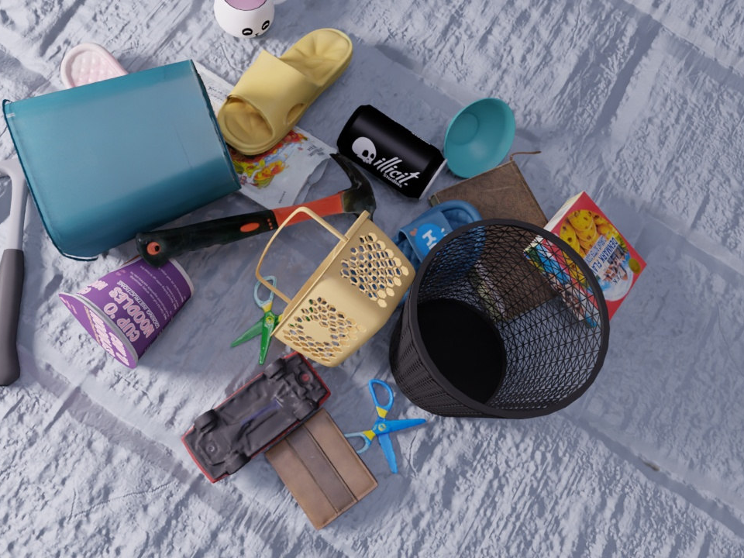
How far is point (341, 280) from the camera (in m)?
0.817
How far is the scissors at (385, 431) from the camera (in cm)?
93.6
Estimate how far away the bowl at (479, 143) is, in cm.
104.6
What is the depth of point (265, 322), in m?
0.956
